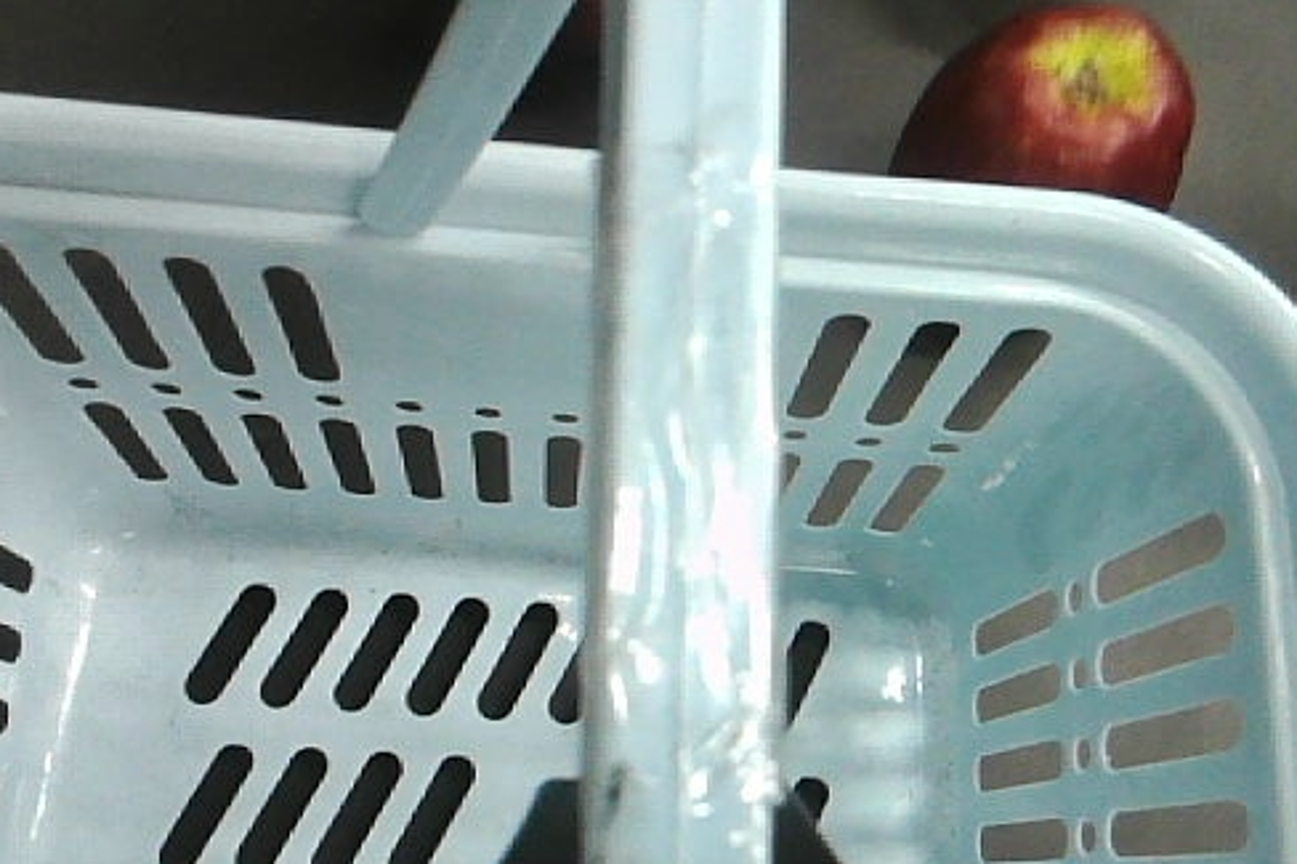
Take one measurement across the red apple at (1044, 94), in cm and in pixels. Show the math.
Actual size: about 6.5 cm
Opposite edges: (932, 80), (1192, 114)
Apparent size = sqrt((1192 - 932)^2 + (114 - 80)^2) = 262 px
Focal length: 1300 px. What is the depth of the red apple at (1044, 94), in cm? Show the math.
Depth = focal length * actual size / apparent size = 1300 * 6.5 / 262 = 32.3 cm
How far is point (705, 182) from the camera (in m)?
0.098
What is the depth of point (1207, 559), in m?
0.240
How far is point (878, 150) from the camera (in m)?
0.409
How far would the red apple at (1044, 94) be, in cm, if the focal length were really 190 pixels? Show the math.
Depth = focal length * actual size / apparent size = 190 * 6.5 / 262 = 4.7 cm
